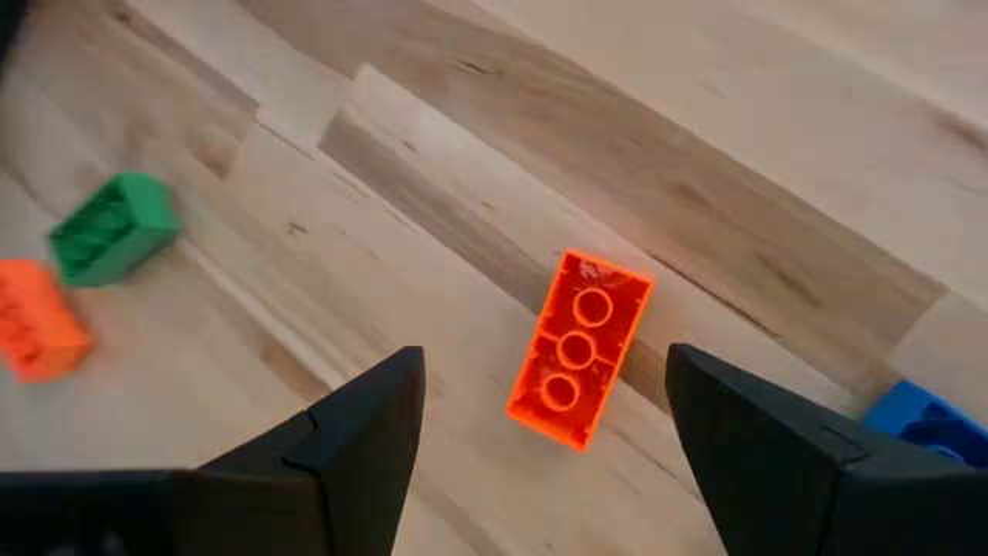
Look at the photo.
Is the red-orange block at column 579, row 351 right of the gripper or left of it?
right
Along the line the hand is pointing, how far ahead of the fingertips does the red-orange block at column 579, row 351 lie, in cm? A rough figure will do.
around 6 centimeters
